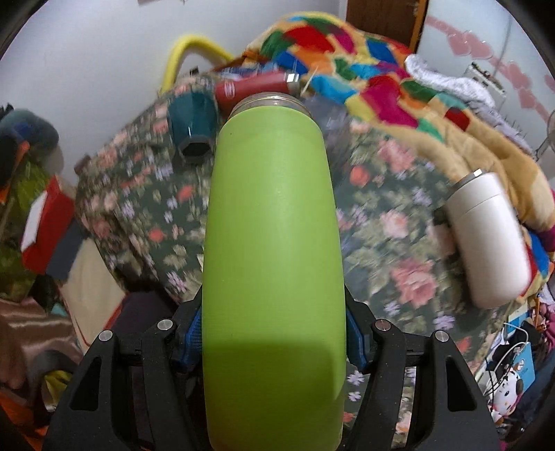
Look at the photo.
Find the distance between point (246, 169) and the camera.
9.3 centimeters.
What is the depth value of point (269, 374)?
6.2 centimeters.
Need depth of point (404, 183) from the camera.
22.6 centimeters.
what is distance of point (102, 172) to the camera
35.7 centimeters.
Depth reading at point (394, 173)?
23.2 centimeters.
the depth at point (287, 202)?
8.6 centimeters.
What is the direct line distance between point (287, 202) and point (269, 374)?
6.5 centimeters.
